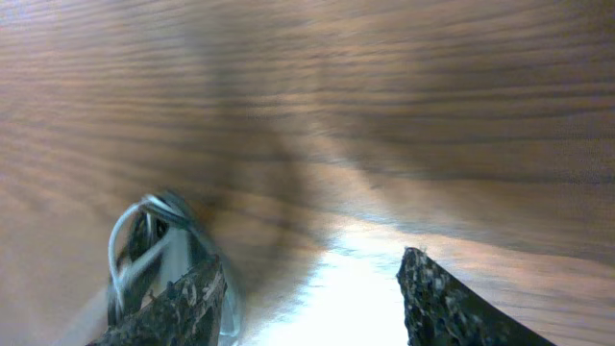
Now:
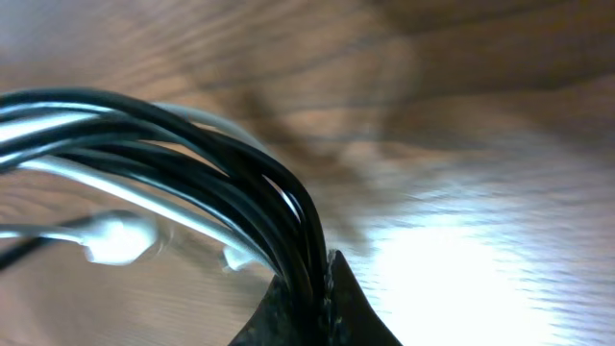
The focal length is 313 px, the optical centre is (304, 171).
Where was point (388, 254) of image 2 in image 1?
[280, 322]
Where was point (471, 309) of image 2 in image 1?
out of view
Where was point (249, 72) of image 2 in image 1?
[212, 147]
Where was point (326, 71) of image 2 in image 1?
[269, 168]
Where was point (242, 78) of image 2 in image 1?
[206, 149]
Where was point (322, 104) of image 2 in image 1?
[260, 191]
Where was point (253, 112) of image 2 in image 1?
[206, 179]
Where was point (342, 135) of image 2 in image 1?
[269, 220]
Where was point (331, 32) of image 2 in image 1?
[280, 142]
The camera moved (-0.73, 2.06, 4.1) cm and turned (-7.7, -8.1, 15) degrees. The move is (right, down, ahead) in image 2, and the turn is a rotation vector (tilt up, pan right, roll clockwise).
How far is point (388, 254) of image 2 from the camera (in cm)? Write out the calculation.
Match in image 1: (280, 322)
Lens distortion: small
With the camera's turn undone = (280, 322) rotated by (7.7, 8.1, -15) degrees = (357, 270)
Parallax in x = 357 - 388 = -31 px
Pixels from centre = 357 - 304 = 53 px
Depth = (focal length · move right - pixels from centre · move ahead) / parallax = (313 · (-0.73) - 53 · 4.1) / (-31) = (-228.49 - 217.3) / (-31) = -445.79 / (-31) = 14.4 cm
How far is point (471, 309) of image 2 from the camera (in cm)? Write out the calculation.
Match in image 1: out of view, so can't triangulate
Estimated depth ≈ 13.0 cm
